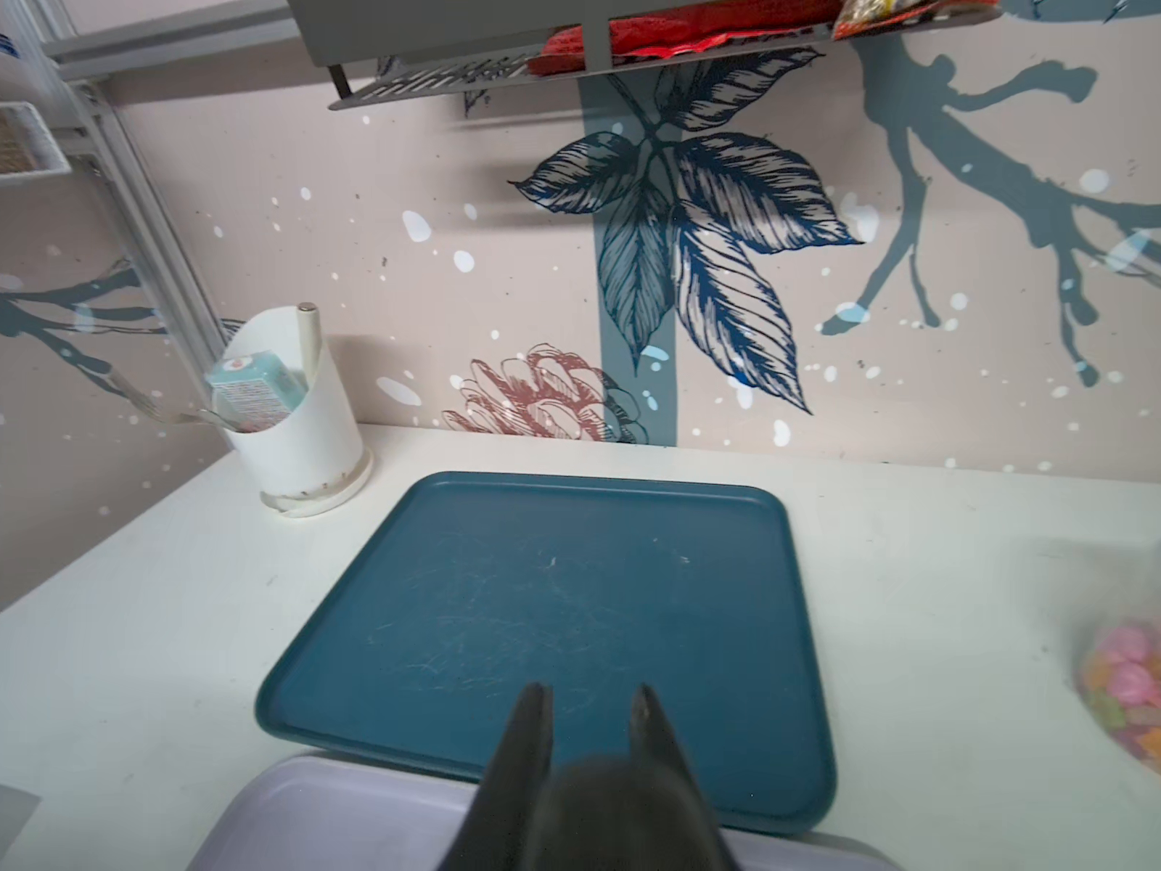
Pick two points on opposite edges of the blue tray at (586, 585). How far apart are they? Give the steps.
True size ≈ 38.3 cm
Edges: (334, 585), (817, 670)
Apparent size = √((817 − 334)² + (670 − 585)²) = 490 px
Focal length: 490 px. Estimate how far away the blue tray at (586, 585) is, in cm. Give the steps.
Distance from the camera = focal length × true size ÷ apparent size = 490 × 38.3 ÷ 490 = 38.3 cm
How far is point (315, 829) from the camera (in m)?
0.28
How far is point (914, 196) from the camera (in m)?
0.42
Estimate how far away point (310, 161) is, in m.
0.53
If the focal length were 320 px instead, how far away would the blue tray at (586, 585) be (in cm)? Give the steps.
Distance from the camera = focal length × true size ÷ apparent size = 320 × 38.3 ÷ 490 = 25.0 cm
